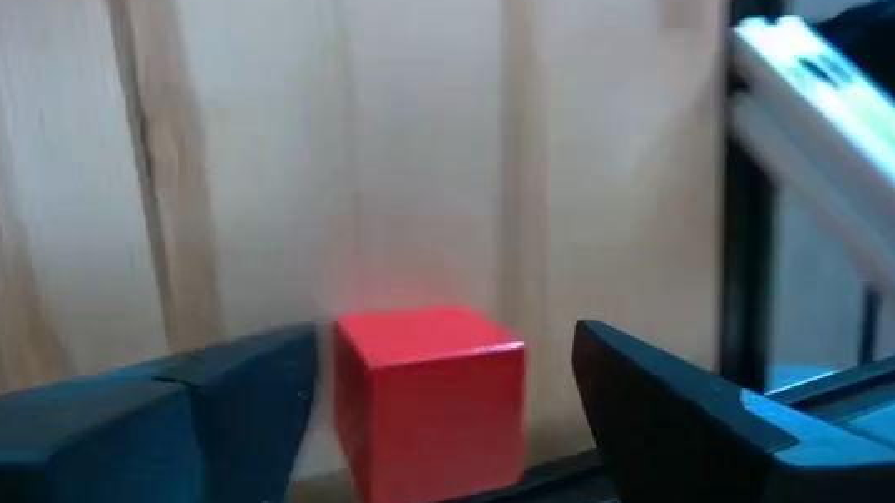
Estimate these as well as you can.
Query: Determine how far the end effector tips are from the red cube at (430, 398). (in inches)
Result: 0.8
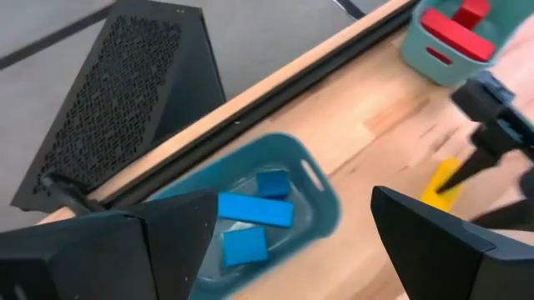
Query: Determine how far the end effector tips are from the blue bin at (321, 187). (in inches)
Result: 6.0
